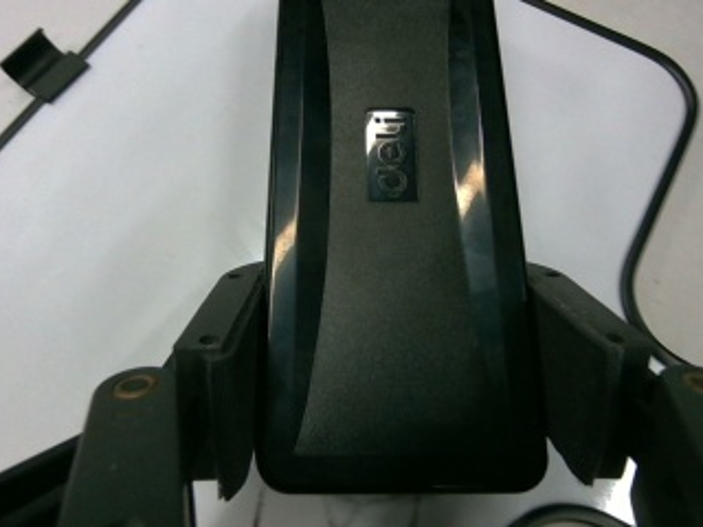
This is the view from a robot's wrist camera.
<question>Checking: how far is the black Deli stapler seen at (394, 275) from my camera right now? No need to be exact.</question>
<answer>About 8 centimetres.</answer>
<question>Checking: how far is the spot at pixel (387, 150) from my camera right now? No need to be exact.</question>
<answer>About 9 centimetres.</answer>
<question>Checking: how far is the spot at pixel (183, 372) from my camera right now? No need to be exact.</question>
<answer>About 6 centimetres.</answer>
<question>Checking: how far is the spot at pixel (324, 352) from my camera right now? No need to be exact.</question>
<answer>About 8 centimetres.</answer>
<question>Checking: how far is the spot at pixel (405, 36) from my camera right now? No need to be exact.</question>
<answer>About 10 centimetres.</answer>
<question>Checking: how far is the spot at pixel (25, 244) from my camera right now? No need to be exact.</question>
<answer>About 12 centimetres.</answer>
